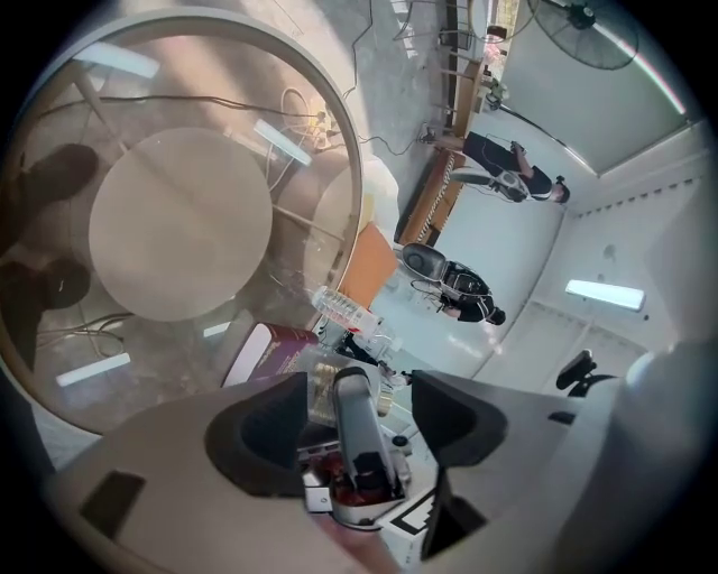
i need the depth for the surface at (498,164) 1126 mm
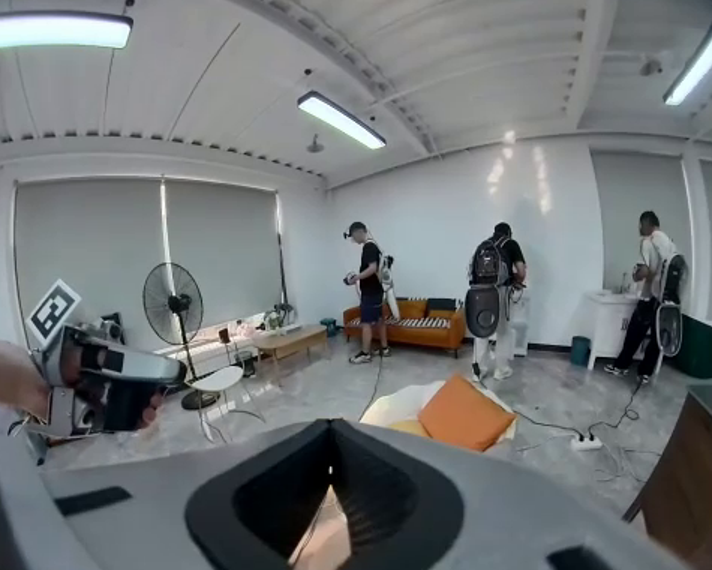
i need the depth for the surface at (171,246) 2285 mm
